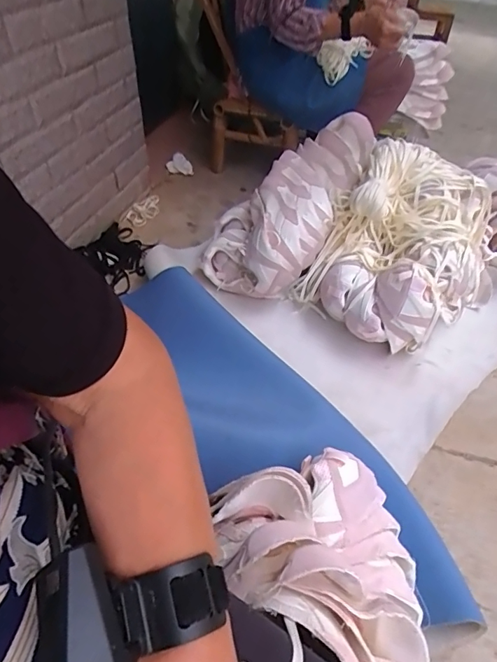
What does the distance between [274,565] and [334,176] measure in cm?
82.6

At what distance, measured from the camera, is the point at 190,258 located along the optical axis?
3.750 ft

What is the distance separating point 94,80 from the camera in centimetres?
103.0

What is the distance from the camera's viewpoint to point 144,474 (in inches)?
9.76

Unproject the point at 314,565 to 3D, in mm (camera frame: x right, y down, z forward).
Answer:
(56, 198, 384)

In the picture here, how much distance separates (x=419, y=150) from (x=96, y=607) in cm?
103.1

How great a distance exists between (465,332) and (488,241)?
0.742ft

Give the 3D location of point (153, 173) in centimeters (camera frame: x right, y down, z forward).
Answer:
(-30.7, -51.0, 146.7)

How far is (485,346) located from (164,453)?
0.945 m

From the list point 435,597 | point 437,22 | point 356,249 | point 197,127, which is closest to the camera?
point 435,597

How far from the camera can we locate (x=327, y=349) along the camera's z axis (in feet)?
3.437

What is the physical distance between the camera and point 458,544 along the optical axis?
73.3cm

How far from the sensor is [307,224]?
0.985 m

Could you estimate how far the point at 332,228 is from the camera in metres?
1.024

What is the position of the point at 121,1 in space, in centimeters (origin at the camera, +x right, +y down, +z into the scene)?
(-29.1, -75.6, 104.0)

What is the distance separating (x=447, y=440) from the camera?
865 millimetres

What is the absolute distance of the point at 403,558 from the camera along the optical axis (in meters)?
0.582

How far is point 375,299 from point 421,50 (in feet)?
2.492

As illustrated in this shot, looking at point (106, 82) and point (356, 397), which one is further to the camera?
point (106, 82)

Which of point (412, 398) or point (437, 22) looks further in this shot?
point (437, 22)

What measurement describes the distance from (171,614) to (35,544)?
3.96 inches

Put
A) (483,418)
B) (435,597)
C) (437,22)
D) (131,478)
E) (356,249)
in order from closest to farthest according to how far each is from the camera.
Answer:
(131,478)
(435,597)
(483,418)
(356,249)
(437,22)
